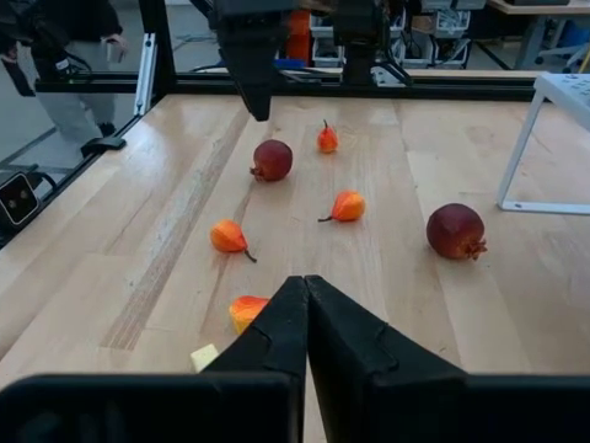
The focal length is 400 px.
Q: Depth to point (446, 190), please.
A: 475 mm
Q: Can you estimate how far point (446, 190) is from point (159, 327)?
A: 349 mm
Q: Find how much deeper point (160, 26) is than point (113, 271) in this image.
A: 335 mm
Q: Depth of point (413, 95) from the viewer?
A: 719 mm
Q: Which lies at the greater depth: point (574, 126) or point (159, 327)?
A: point (574, 126)
